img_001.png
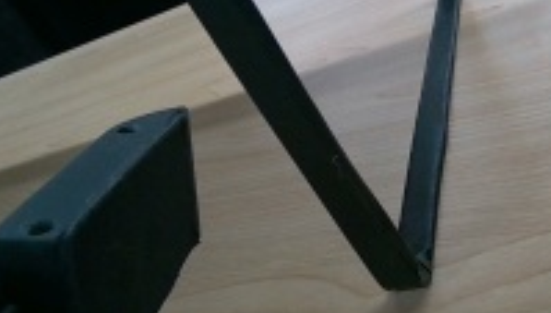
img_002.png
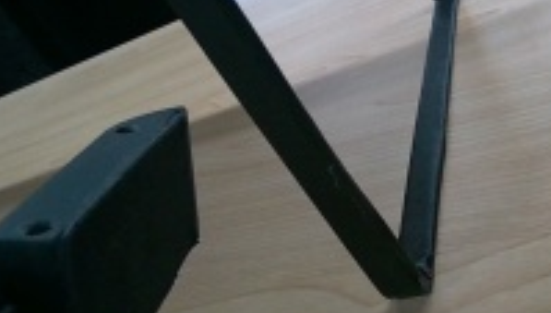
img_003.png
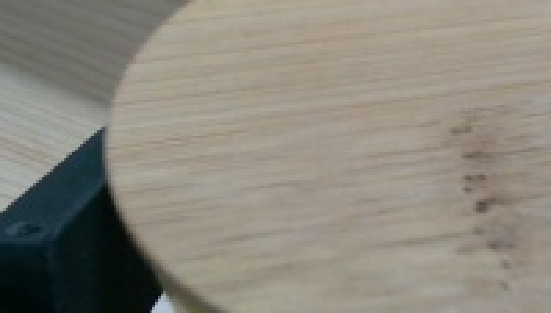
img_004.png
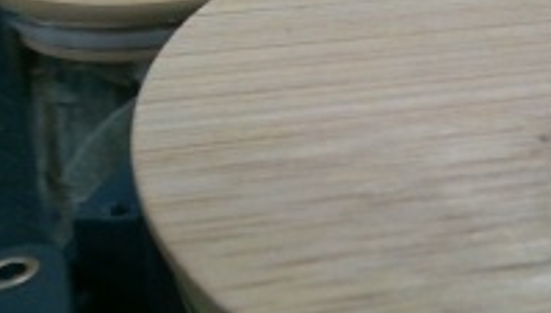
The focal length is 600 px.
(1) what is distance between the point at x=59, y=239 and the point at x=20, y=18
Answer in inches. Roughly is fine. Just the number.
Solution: 3
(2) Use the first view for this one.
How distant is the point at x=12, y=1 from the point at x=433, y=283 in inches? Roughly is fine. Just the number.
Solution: 65
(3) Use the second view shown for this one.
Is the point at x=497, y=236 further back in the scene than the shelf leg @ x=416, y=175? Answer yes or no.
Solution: No.
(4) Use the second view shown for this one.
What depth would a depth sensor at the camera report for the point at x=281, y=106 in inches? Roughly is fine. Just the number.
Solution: 5
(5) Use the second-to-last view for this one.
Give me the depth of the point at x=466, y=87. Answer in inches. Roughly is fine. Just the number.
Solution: 3
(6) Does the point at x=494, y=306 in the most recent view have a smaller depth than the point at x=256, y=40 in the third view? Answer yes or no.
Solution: Yes.
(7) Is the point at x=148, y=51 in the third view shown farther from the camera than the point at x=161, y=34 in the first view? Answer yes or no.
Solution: No.
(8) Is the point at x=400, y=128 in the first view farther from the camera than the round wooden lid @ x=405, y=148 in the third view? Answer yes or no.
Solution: Yes.
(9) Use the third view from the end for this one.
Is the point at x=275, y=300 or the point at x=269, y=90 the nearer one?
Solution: point at x=269, y=90
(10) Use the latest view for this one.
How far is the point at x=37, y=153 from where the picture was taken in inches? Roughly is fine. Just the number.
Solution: 8
